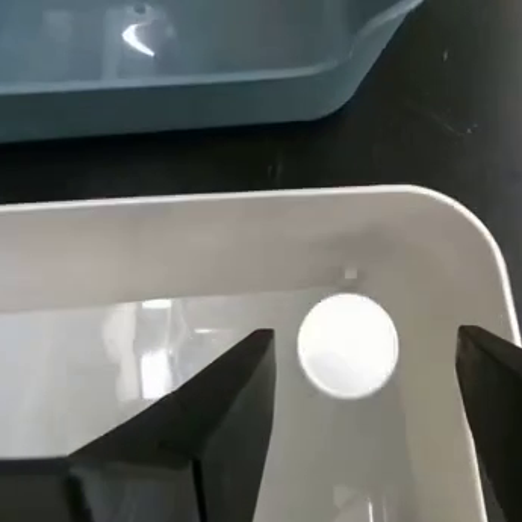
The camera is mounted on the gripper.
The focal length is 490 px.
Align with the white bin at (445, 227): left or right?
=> right
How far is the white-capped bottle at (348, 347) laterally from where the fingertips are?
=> left: 0.6 centimetres
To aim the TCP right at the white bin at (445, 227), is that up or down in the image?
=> up
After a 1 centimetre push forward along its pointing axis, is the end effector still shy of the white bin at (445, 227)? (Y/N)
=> Y
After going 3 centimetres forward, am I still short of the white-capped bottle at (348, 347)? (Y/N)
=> N
